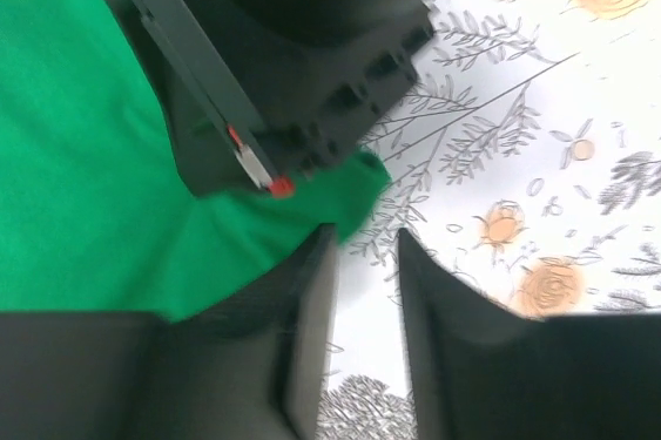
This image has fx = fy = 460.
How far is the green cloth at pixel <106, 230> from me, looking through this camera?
17.4 cm.
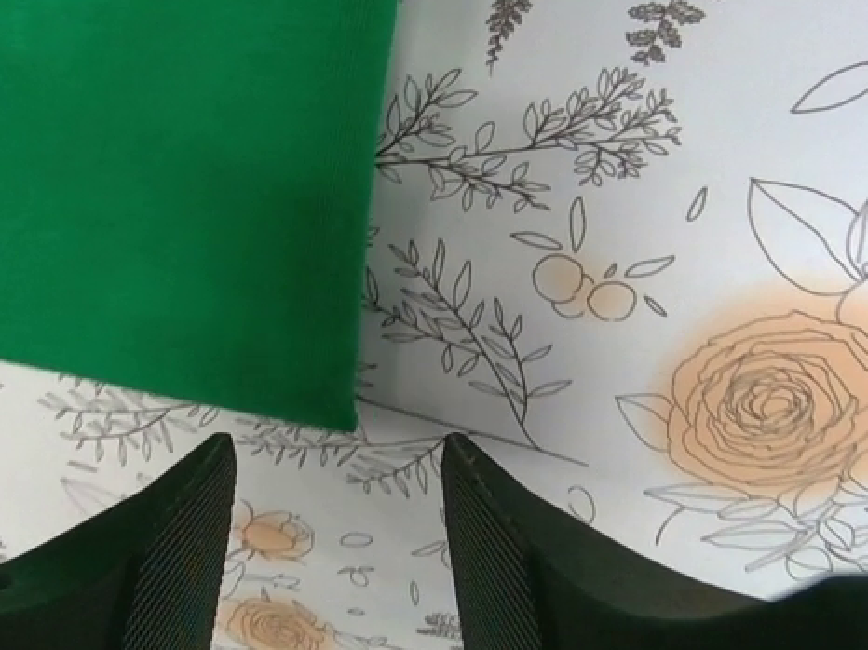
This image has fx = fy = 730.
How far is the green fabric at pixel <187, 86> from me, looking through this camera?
12.2 cm.
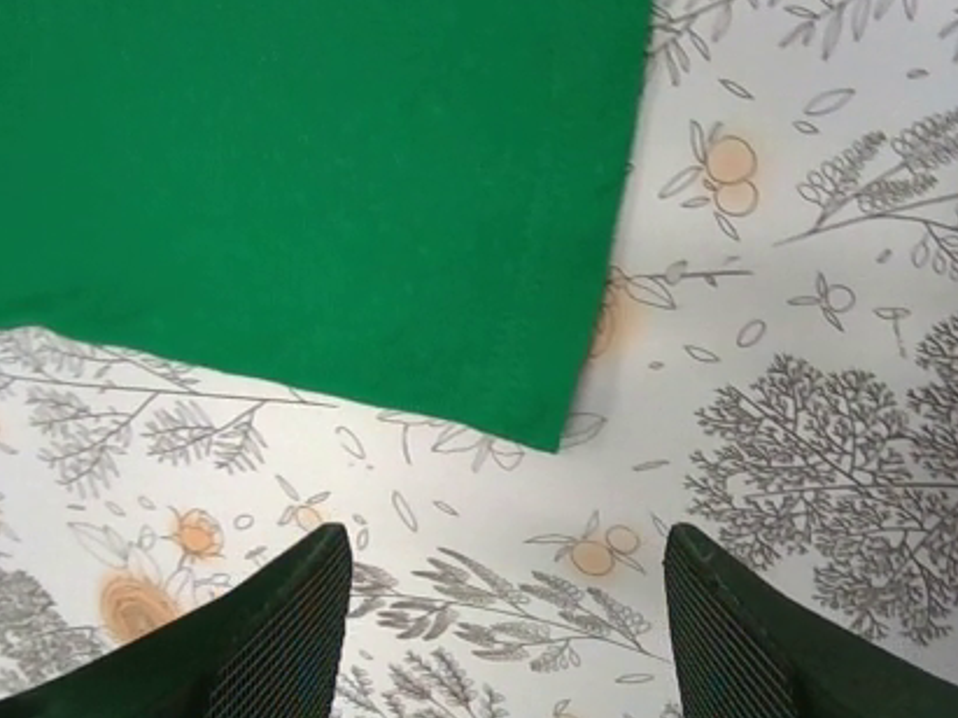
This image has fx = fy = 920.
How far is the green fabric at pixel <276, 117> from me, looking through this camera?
22.5 cm.
